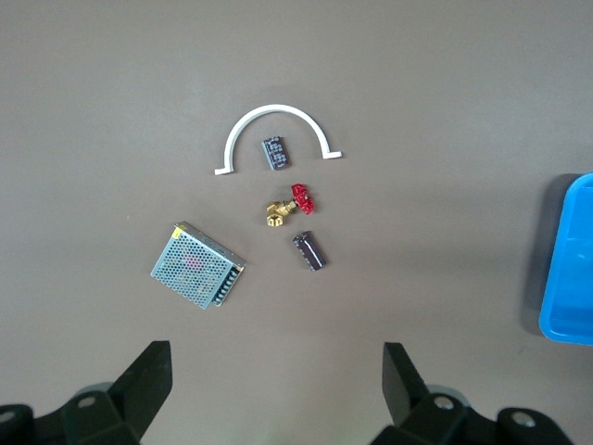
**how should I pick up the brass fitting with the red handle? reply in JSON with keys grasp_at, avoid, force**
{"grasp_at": "the brass body", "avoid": "the red handle, it may turn", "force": "firm"}

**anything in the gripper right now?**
No, the jaws are open and not touching anything.

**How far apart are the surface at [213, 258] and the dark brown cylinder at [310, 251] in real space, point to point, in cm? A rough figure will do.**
Approximately 16 cm.

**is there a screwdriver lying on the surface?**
No, no screwdriver.

